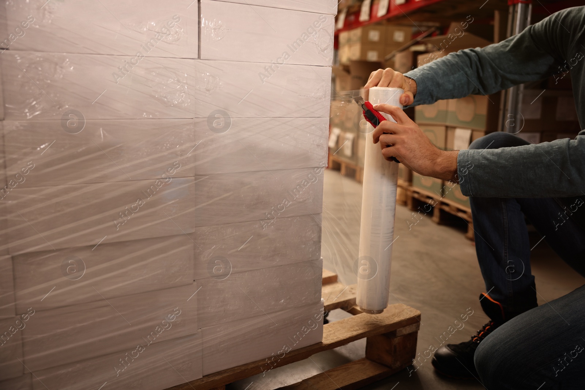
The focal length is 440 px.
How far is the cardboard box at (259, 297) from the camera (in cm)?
132.9
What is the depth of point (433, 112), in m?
3.777
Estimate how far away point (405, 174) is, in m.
4.238
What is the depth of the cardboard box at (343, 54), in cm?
573.4
